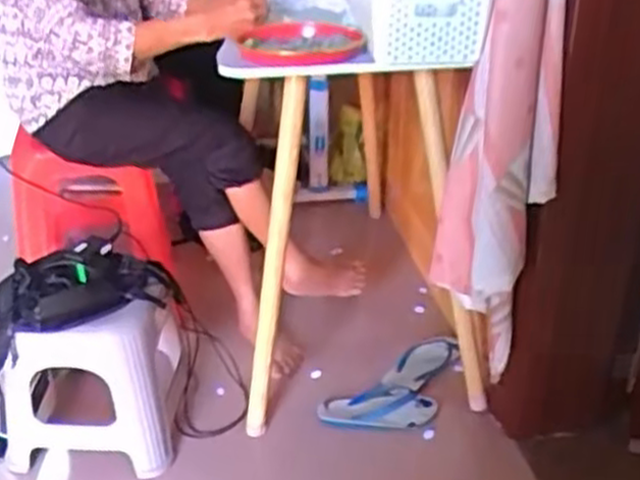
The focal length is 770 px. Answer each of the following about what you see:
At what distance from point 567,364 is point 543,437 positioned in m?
0.154

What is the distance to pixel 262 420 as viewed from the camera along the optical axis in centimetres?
156.4

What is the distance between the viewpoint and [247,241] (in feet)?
5.562

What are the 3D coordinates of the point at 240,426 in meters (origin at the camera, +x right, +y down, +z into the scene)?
(-0.163, 0.380, 1.571)

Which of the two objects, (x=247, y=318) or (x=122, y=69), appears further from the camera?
(x=247, y=318)

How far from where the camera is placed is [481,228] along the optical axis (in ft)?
4.143

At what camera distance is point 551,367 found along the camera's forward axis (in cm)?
155.0

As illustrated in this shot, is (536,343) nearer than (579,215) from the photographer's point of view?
No

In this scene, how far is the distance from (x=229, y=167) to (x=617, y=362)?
86.5cm

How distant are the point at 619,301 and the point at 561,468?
0.336 meters

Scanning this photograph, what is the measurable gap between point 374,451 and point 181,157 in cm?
71.7

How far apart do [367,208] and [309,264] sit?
2.206 ft

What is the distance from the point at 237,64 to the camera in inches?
49.87

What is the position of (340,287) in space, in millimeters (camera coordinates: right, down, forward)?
(49, 112, 1807)

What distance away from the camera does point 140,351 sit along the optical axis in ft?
4.578

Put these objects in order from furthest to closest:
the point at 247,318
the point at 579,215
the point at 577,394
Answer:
the point at 247,318 → the point at 577,394 → the point at 579,215

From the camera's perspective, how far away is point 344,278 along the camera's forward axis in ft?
5.977

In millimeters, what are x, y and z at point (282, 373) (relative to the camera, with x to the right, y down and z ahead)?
(-83, 298, 1722)

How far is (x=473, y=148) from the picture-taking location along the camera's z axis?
1368 mm

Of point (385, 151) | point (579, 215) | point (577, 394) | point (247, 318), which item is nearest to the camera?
point (579, 215)

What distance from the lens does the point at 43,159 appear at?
1.641 metres

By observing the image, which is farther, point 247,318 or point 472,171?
point 247,318

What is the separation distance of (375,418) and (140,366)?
19.24 inches
